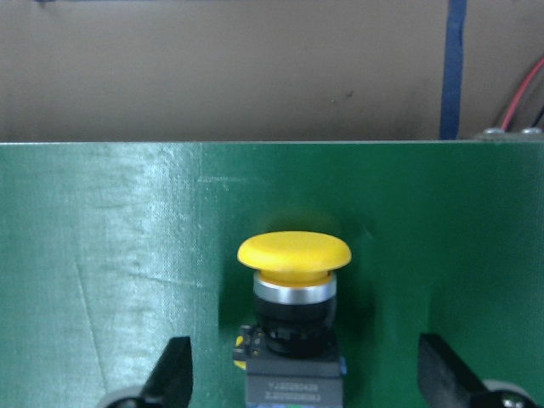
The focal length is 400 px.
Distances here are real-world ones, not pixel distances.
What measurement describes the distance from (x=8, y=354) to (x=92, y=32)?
0.580 ft

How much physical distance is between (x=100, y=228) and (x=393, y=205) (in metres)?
0.122

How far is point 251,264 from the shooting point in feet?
0.482

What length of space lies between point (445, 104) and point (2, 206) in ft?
0.739

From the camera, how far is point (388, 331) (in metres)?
0.161

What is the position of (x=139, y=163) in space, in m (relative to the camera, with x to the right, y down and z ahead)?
(-0.055, -0.017, 0.163)

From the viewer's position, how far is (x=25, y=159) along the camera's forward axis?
0.167 m

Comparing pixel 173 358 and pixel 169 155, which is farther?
pixel 169 155

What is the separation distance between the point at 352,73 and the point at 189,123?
97mm

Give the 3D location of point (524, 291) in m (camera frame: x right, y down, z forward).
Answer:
(0.099, 0.035, 0.156)

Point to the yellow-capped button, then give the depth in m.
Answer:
(292, 314), 0.140 m

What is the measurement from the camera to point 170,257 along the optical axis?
6.53 inches

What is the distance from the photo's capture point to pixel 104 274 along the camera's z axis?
0.169 metres

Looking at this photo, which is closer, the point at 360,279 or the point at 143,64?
the point at 360,279

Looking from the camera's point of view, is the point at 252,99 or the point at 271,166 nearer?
the point at 271,166

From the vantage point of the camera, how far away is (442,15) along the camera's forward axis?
0.709 feet

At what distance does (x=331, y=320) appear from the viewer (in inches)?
5.86

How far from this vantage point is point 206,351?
0.168 m
